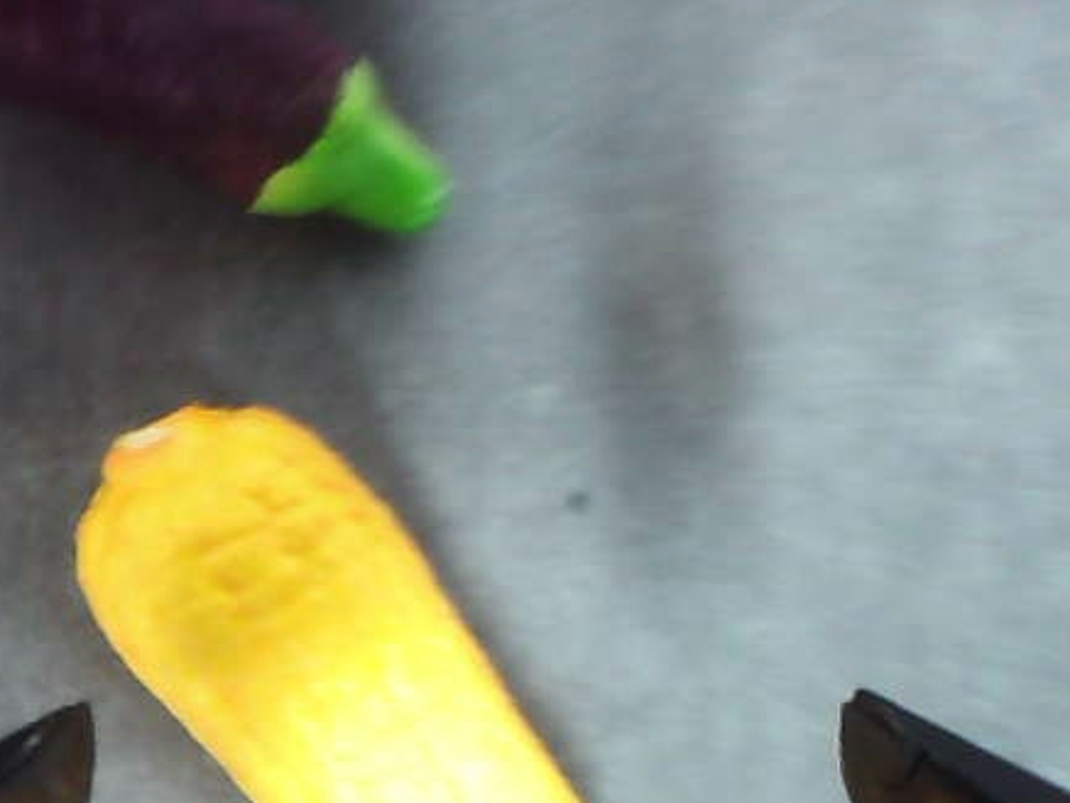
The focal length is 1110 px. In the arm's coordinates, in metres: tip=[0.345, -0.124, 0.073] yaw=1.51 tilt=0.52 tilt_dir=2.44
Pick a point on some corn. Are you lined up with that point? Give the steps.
Corn: at (370, 755)
Spot straight below the gripper: (414, 709)
Offset right in the picture ≈ -0.007 m
Offset up in the picture ≈ -0.005 m
Picture right, in the arm's axes = (cos(yaw), sin(yaw)) = (cos(1.51), sin(1.51)) = (0.061, 0.998)
Picture up, in the arm's axes = (-sin(yaw), cos(yaw)) = (-0.998, 0.061)
Move = offset right × picture right + offset up × picture up = -0.007 × (0.061, 0.998) + (-0.005) × (-0.998, 0.061) = (0.005, -0.007) m
Target = tip + move = (0.345, -0.124) + (0.005, -0.007) = (0.350, -0.131) m
Length of the move = √(0.005² + (-0.007)²) = 0.009 m
Lined up (within 0.02 m)? 0.009 < 0.02, so yes
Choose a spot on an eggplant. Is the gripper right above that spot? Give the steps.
Eggplant: at (59, 28)
Spot straight below the gripper: (414, 709)
Offset right in the picture ≈ -0.048 m
Offset up in the picture ≈ 0.094 m
Picture right, in the arm's axes = (cos(yaw), sin(yaw)) = (cos(1.51), sin(1.51)) = (0.061, 0.998)
Picture up, in the arm's axes = (-sin(yaw), cos(yaw)) = (-0.998, 0.061)
Move = offset right × picture right + offset up × picture up = -0.048 × (0.061, 0.998) + 0.094 × (-0.998, 0.061) = (-0.097, -0.042) m
Target = tip + move = (0.345, -0.124) + (-0.097, -0.042) = (0.248, -0.166) m
Length of the move = √((-0.097)² + (-0.042)²) = 0.106 m
Lined up (within 0.02 m)? 0.106 ≥ 0.02, so no
